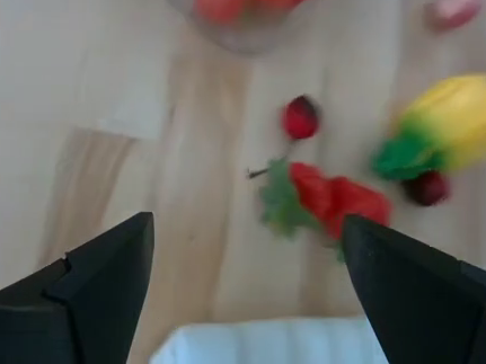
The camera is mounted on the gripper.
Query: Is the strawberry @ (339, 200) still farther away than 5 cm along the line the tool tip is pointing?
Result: yes
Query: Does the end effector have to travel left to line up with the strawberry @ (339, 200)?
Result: no
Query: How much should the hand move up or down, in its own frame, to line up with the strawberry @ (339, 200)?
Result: down 2.4 cm
